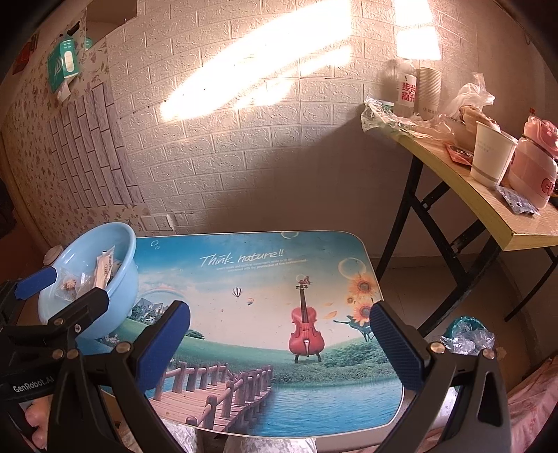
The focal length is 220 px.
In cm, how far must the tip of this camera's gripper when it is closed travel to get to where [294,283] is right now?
20.9

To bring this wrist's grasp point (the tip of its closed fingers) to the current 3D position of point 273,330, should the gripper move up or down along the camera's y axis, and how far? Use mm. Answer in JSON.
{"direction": "down", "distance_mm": 88}

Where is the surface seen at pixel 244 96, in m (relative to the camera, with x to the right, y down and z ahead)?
(-0.107, -0.441, 0.545)

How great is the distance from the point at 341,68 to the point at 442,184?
1.497 ft

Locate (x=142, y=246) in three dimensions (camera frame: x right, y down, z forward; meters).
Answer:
(-0.322, 0.018, 0.424)

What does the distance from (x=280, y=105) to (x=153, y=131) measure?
18.37 inches

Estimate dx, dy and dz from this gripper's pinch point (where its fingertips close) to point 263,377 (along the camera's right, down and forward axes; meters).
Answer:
(-0.020, 0.133, 0.091)

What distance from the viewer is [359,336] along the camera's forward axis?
10.05 inches

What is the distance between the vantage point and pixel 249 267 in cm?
36.5

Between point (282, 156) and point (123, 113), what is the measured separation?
65.0cm

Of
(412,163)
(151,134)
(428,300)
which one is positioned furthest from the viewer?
(428,300)

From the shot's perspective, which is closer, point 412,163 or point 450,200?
point 412,163

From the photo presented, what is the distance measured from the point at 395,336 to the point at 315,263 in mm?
288

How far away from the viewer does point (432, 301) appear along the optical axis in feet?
2.779

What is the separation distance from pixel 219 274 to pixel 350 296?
219 millimetres

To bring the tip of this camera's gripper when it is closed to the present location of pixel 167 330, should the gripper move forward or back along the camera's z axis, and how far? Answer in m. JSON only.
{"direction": "back", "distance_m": 0.048}

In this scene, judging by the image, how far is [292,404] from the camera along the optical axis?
0.192m

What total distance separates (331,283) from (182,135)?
67.7 centimetres

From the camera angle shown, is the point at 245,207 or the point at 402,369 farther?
the point at 245,207

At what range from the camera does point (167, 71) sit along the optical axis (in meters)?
0.463

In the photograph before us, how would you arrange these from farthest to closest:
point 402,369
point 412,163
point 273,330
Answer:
1. point 412,163
2. point 273,330
3. point 402,369

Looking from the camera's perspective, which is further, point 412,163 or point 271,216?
point 271,216

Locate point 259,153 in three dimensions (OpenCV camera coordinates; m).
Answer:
(-0.067, -0.289, 0.679)

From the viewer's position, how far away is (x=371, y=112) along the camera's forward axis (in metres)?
0.433

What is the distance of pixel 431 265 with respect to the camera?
99.1 centimetres

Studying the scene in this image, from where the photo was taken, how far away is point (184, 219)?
0.879 meters

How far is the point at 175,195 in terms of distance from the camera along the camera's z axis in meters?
0.798
